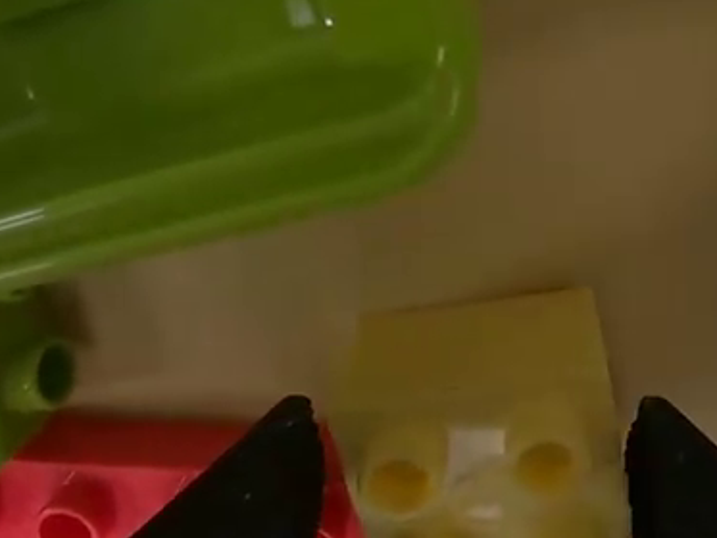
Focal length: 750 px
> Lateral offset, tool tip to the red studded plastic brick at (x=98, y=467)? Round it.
From here, 0.05 meters left.
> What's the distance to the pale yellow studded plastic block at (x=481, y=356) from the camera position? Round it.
Roughly 0.09 meters.
